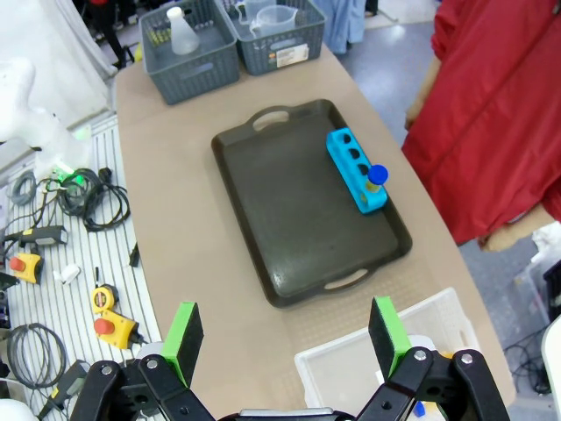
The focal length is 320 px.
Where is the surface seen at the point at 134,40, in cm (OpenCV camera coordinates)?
(-118.6, -142.5, 211.8)

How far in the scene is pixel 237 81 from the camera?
76.1 centimetres

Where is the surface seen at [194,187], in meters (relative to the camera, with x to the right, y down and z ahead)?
(-0.184, -0.063, 0.656)

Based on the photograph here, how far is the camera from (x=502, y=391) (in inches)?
17.95

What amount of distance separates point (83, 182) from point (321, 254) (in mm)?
714

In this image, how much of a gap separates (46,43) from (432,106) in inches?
73.50

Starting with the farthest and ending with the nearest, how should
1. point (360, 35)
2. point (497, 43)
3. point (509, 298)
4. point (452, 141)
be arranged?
point (360, 35), point (509, 298), point (452, 141), point (497, 43)

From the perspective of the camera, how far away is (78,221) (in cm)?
79.5

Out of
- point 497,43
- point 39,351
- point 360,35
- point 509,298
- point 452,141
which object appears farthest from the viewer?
point 360,35

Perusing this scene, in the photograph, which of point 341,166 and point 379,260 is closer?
point 379,260

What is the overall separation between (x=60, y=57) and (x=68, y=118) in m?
0.489

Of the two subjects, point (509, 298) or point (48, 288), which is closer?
point (48, 288)

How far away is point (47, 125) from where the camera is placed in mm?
679

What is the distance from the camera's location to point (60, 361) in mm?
645

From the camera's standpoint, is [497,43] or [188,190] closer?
[497,43]

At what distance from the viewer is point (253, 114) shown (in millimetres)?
724

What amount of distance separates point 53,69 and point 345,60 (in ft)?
6.281

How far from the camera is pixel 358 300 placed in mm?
552

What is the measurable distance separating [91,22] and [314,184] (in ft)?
8.893

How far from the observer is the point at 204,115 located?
2.382ft

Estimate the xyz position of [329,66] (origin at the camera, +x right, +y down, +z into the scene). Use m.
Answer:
(0.125, -0.393, 0.765)

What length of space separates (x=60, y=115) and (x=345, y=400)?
86.21 inches

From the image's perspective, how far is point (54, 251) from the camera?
76.3 cm
